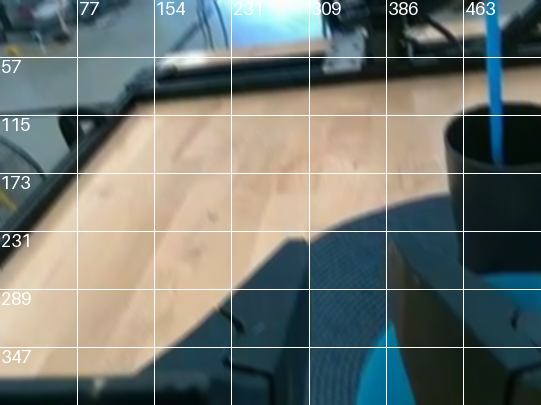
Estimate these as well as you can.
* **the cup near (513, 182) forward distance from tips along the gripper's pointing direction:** 17.7 cm
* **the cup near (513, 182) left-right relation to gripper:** Right
